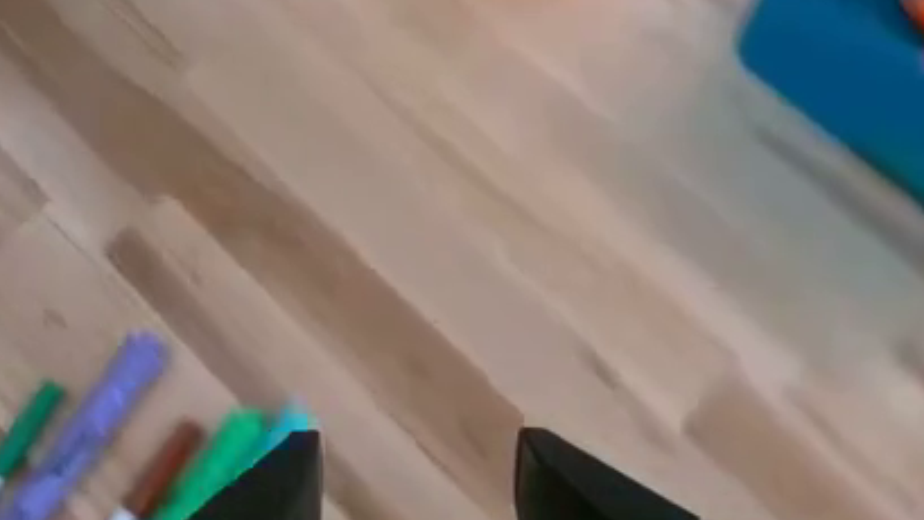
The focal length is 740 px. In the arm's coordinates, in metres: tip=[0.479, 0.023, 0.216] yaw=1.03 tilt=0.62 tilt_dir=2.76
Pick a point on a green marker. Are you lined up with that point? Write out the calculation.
Green marker: pixel (10, 453)
Spot straight below the gripper: (437, 500)
Offset right in the image ≈ -0.192 m
Offset up in the image ≈ 0.020 m
Image right, in the arm's axes = (cos(yaw), sin(yaw)) = (cos(1.03), sin(1.03)) = (0.515, 0.857)
Image up, in the arm's axes = (-sin(yaw), cos(yaw)) = (-0.857, 0.515)
Move = offset right × image right + offset up × image up = -0.192 × (0.515, 0.857) + 0.020 × (-0.857, 0.515) = (-0.116, -0.154) m
Target = tip + move = (0.479, 0.023) + (-0.116, -0.154) = (0.363, -0.131) m
Distance to move = √((-0.116)² + (-0.154)²) = 0.193 m
Lined up (within 0.02 m)? 0.193 ≥ 0.02, so no
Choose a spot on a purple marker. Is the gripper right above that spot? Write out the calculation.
Purple marker: pixel (141, 358)
Spot straight below the gripper: (437, 500)
Offset right in the image ≈ -0.136 m
Offset up in the image ≈ 0.064 m
Image right, in the arm's axes = (cos(yaw), sin(yaw)) = (cos(1.03), sin(1.03)) = (0.515, 0.857)
Image up, in the arm's axes = (-sin(yaw), cos(yaw)) = (-0.857, 0.515)
Move = offset right × image right + offset up × image up = -0.136 × (0.515, 0.857) + 0.064 × (-0.857, 0.515) = (-0.125, -0.084) m
Target = tip + move = (0.479, 0.023) + (-0.125, -0.084) = (0.354, -0.061) m
Distance to move = √((-0.125)² + (-0.084)²) = 0.151 m
Lined up (within 0.02 m)? 0.151 ≥ 0.02, so no
